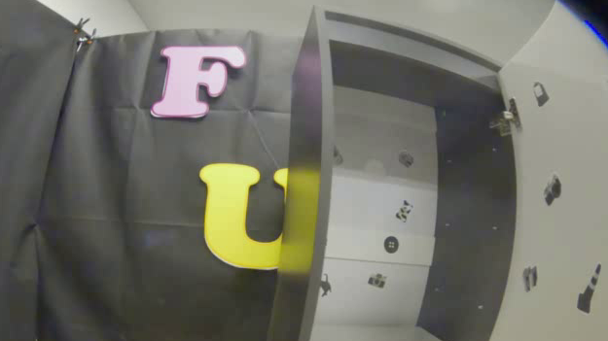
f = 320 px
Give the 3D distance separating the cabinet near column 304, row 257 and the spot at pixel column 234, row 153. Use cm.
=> 53.5 cm
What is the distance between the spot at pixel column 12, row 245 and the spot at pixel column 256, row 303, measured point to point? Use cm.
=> 72.4 cm
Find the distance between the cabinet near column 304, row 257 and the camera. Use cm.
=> 39.9 cm
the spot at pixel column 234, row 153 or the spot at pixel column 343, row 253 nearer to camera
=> The spot at pixel column 343, row 253
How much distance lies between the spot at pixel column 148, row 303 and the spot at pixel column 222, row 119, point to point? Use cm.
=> 64.5 cm
